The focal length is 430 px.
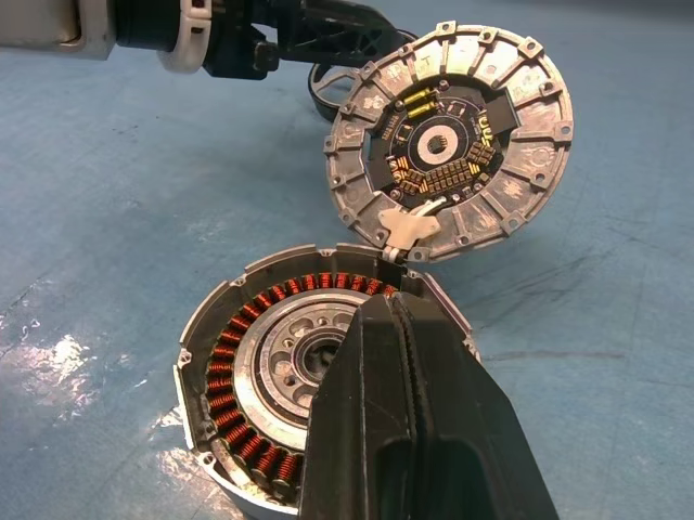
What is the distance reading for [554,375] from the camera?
0.543 feet

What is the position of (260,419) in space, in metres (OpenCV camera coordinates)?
(-0.024, 0.048, 0.129)

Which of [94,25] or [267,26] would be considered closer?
[94,25]

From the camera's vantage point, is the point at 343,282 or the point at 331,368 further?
the point at 343,282

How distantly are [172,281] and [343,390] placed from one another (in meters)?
0.160

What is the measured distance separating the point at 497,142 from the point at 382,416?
0.130m

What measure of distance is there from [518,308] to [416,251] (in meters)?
0.062

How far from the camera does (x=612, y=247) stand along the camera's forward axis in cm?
21.0

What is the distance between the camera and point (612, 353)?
0.171 metres

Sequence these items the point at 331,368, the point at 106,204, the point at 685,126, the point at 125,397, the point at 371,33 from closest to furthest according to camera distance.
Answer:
the point at 331,368, the point at 125,397, the point at 371,33, the point at 106,204, the point at 685,126

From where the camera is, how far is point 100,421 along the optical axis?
0.526ft

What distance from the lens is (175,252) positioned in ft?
0.720

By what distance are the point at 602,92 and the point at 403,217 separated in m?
0.253

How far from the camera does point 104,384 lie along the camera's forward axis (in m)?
0.171

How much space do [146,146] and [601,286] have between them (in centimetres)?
28.4

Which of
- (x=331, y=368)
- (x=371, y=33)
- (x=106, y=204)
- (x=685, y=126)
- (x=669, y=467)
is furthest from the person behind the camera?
(x=685, y=126)

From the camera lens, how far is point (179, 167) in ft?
0.891

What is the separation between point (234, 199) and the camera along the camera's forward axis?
24.7cm

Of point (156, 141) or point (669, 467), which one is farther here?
point (156, 141)

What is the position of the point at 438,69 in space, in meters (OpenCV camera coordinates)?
(0.039, -0.076, 0.171)

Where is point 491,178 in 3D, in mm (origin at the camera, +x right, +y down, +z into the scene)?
(56, -30, 159)

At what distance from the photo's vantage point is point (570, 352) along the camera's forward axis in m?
0.172

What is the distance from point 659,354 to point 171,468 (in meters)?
0.191
